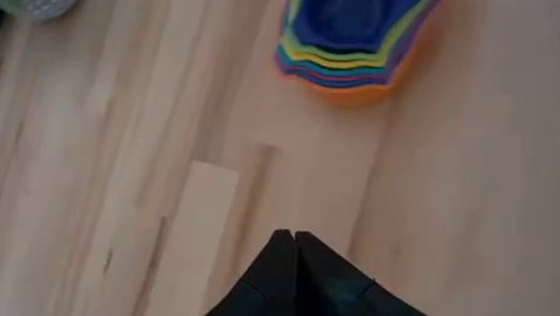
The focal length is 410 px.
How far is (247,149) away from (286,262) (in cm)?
22.9

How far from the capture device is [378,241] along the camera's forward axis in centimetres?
27.4

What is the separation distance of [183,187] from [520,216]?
23.6 cm

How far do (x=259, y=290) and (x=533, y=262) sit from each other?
0.794 ft

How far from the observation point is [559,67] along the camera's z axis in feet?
0.865

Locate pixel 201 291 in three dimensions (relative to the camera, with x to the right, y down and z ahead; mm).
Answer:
(-60, 102, 301)

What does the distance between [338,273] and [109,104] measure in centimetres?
32.3

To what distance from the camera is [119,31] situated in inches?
14.18

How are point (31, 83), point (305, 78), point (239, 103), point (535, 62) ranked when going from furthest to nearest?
point (31, 83)
point (239, 103)
point (535, 62)
point (305, 78)

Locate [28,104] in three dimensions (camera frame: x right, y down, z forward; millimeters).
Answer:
(-239, -51, 376)

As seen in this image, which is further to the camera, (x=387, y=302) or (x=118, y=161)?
(x=118, y=161)

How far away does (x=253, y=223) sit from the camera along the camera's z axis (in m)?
0.299

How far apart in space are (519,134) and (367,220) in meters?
0.109

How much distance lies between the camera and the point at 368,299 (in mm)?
68

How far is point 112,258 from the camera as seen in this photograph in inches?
12.85

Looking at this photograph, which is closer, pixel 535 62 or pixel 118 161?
pixel 535 62

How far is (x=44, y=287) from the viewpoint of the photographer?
1.115 feet

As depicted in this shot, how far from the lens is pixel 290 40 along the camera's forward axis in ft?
0.789

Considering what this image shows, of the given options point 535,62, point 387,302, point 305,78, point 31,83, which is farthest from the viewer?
point 31,83

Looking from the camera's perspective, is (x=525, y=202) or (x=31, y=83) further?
(x=31, y=83)

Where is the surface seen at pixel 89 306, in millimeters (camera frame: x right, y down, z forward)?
(-160, 124, 325)

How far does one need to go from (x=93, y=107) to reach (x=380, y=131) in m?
0.246

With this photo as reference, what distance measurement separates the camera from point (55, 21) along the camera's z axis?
1.253ft
